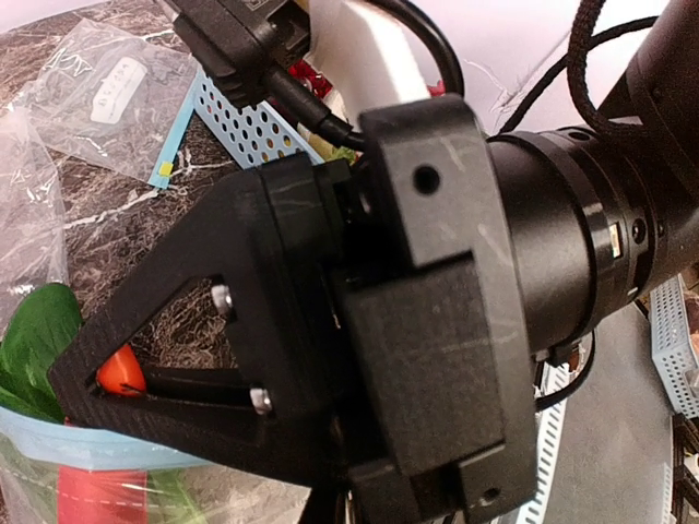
Measured in 3D, the distance from point (229, 364) to point (472, 479) is 8.4 inches.
Going straight from point (75, 192) to point (308, 39) covers 10.1 inches.
From point (331, 378) to point (75, 203) it is 10.8 inches.
